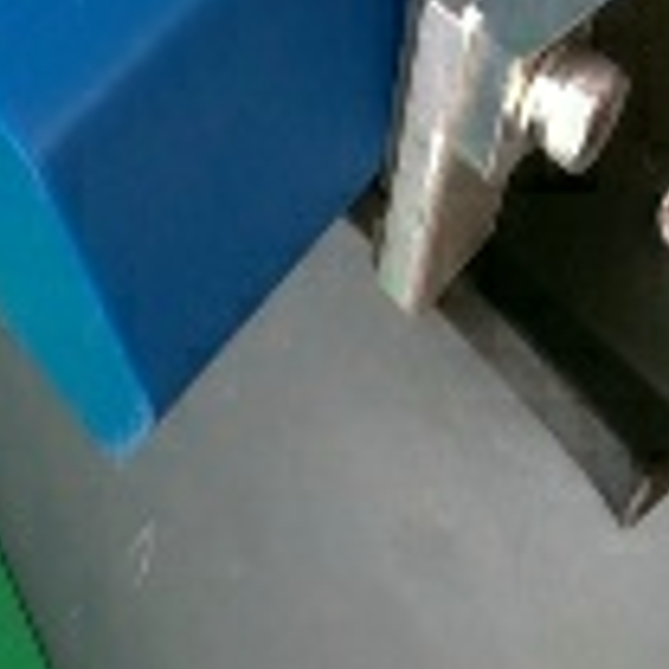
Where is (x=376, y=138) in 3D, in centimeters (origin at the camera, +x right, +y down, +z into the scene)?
(0.5, -2.0, 14.1)

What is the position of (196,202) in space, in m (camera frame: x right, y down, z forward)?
(-0.017, -0.012, 0.120)

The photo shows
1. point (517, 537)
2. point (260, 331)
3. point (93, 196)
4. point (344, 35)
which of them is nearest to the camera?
point (93, 196)

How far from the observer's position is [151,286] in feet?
0.388

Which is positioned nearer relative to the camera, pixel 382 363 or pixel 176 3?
pixel 176 3

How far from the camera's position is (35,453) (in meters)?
0.293

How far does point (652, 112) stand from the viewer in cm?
21.1

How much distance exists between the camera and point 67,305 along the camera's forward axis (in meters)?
0.118

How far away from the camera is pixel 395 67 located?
0.139 metres

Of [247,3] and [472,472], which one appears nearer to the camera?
[247,3]

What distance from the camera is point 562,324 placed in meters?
0.199

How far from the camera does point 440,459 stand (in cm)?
23.9

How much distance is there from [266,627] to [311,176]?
0.476 ft

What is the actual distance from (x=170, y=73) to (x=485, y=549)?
0.146 m

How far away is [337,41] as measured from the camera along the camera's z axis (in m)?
0.130

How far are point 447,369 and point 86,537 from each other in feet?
0.372

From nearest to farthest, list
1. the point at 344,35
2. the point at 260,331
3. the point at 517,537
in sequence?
the point at 344,35 → the point at 517,537 → the point at 260,331

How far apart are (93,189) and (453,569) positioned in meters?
0.150

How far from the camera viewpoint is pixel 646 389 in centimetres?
20.5

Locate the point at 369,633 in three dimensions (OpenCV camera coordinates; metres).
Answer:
(0.008, 0.054, 0.247)

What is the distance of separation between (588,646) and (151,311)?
140mm

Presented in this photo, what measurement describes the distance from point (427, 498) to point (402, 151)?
0.116 metres
